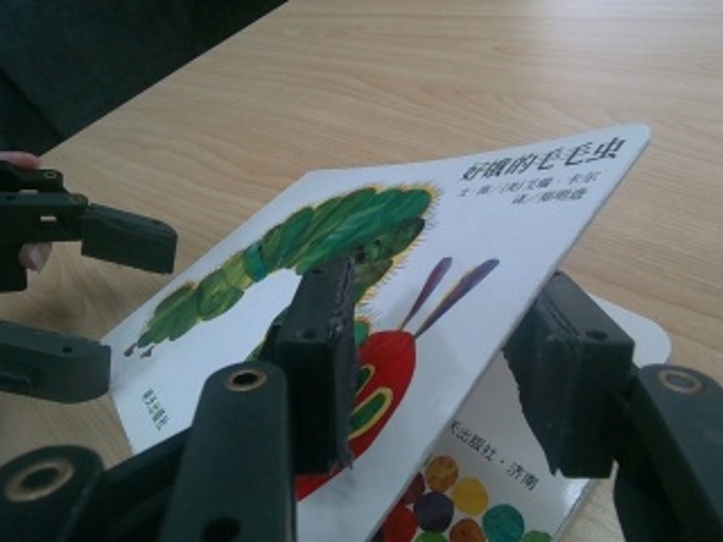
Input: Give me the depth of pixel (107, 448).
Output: 19.1 cm
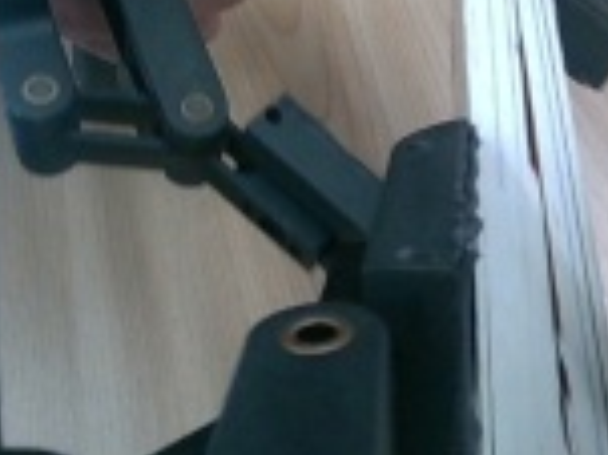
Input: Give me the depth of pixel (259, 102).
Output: 27.9 cm
